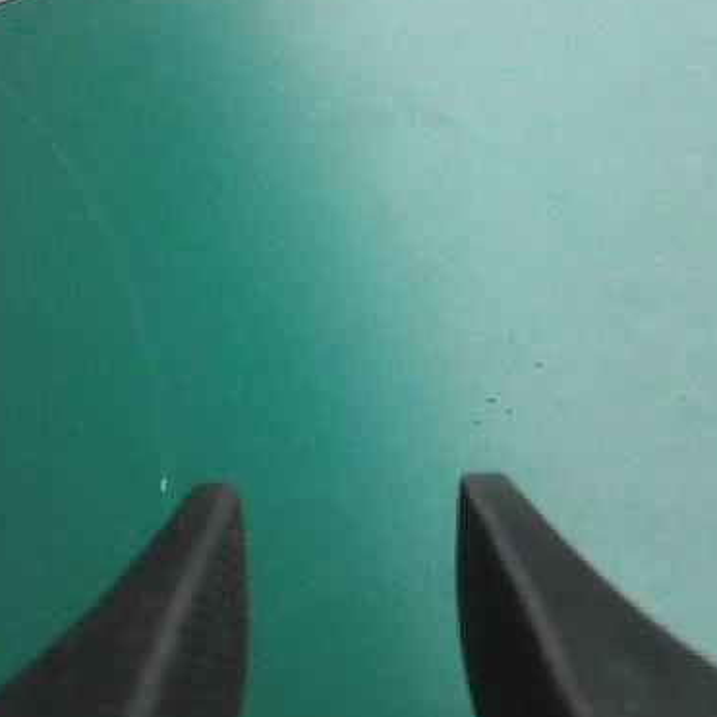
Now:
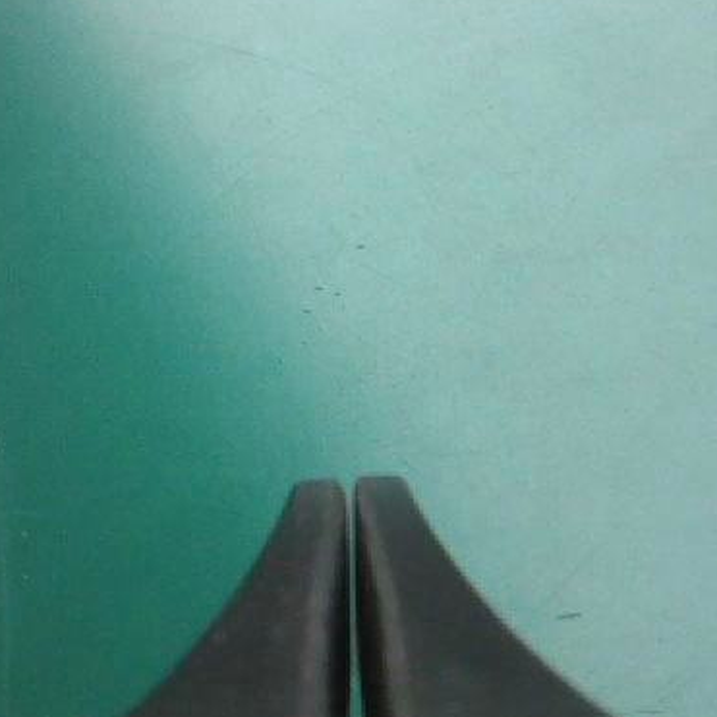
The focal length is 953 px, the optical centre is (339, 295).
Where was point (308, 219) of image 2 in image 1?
[489, 321]
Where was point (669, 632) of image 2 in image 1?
out of view
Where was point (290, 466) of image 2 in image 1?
[444, 582]
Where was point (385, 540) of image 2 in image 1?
on the gripper
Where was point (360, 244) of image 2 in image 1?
[539, 361]
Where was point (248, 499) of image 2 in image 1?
[399, 605]
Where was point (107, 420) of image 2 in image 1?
[271, 488]
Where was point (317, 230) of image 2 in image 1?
[497, 336]
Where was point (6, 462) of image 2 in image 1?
[173, 508]
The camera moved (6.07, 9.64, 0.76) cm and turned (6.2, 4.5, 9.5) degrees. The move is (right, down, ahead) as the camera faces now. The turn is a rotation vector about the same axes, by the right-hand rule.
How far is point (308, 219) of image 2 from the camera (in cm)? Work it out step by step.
In image 1: (489, 321)
Lens distortion: small
Corrected for the turn = (489, 321) rotated by (-6.2, -4.5, -9.5) degrees = (425, 405)
Disparity in y = 405 - 219 = 186 px
Pixels from centre = 405 - 295 = 110 px
Depth = (focal length · move down - pixels from centre · move ahead) / disparity = (953 · 9.64 - 110 · 0.76) / 186 = (9186.92 - 83.6) / 186 = 9103.32 / 186 = 48.9 cm
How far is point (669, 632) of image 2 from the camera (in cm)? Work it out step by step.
In image 1: out of view, so can't triangulate
Estimated depth ≈ 34.6 cm
